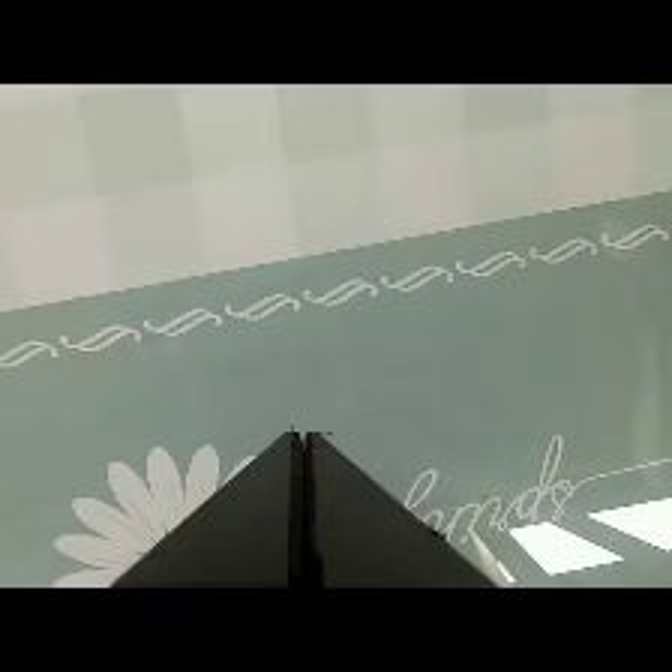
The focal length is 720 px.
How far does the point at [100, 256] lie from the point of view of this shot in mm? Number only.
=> 303
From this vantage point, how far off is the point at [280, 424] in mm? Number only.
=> 329
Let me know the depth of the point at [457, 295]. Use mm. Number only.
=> 329
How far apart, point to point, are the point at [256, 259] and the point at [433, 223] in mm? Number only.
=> 80
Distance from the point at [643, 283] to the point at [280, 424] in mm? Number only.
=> 183
